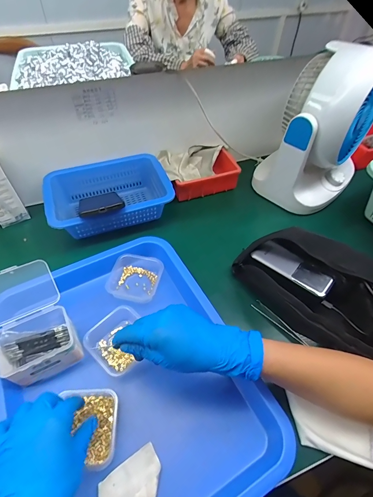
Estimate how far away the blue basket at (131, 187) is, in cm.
56.5
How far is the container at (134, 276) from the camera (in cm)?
47.6
